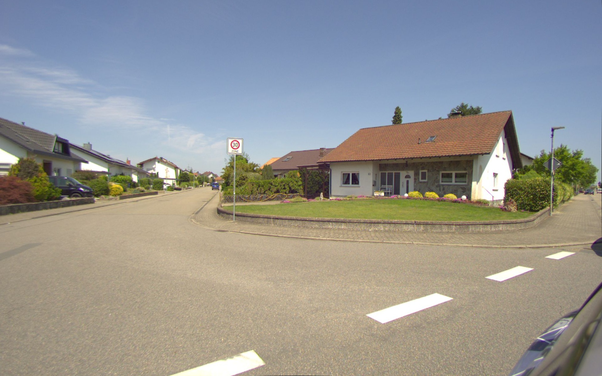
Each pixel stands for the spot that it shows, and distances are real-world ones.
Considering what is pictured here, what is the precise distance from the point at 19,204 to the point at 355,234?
16141 mm

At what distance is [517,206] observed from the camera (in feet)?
59.5

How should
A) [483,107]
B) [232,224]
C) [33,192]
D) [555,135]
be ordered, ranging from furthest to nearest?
1. [483,107]
2. [33,192]
3. [555,135]
4. [232,224]

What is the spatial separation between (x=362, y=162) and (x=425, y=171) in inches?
210

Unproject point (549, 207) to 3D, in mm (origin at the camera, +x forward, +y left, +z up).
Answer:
(16334, -13256, -1192)

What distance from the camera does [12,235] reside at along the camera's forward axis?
8897mm

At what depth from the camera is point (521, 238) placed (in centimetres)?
927

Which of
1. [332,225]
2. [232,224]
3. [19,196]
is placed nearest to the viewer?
[332,225]

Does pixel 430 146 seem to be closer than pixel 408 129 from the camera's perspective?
Yes

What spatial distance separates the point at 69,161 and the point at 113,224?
34.8 m

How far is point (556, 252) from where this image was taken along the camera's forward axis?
24.4ft

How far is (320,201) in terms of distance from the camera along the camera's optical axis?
22526mm

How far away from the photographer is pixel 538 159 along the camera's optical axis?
137ft

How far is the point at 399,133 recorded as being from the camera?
1167 inches

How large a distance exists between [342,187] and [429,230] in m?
19.3

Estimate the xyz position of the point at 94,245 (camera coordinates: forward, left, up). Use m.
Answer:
(7.44, 4.84, -1.41)

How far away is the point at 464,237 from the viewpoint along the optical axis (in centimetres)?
917

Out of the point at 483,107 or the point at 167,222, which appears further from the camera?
the point at 483,107

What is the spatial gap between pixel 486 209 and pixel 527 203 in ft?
13.5

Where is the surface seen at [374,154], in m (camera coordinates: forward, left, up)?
(26.67, -6.64, 2.49)

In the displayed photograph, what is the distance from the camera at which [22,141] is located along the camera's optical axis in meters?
28.6

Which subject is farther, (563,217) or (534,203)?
(534,203)

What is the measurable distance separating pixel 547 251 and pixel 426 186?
18195mm
